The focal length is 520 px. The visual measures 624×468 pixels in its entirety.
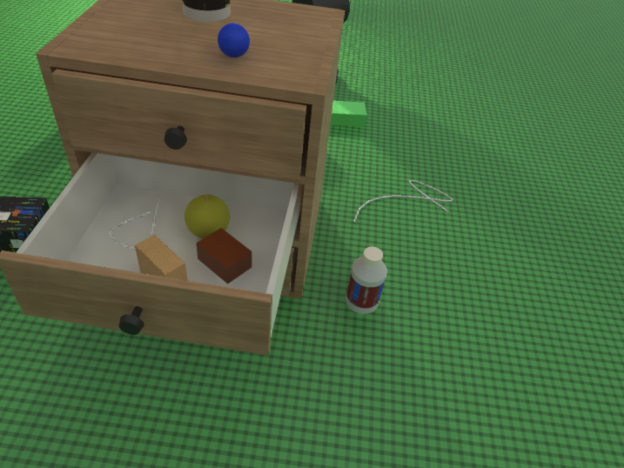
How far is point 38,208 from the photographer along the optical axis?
881 millimetres

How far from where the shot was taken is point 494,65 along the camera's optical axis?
157.8 centimetres

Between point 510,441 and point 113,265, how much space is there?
1.975 feet

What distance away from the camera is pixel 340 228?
1006mm

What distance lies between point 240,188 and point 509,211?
1.950 ft

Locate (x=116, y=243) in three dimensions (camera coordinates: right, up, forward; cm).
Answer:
(-28.0, -1.3, 73.9)

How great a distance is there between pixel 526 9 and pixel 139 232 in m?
1.787

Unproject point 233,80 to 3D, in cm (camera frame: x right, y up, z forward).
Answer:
(-9.3, 18.2, 61.6)

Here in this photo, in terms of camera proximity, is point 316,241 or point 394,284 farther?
point 316,241

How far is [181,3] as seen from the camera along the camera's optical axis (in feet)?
2.505

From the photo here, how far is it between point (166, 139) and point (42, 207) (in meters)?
0.389

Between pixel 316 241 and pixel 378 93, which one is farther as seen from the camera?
pixel 378 93

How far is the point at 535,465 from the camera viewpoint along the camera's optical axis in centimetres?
70.2

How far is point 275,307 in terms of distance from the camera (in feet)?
2.138

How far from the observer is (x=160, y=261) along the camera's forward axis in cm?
64.0

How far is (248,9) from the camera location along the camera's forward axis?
77.0 cm

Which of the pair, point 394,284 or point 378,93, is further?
point 378,93
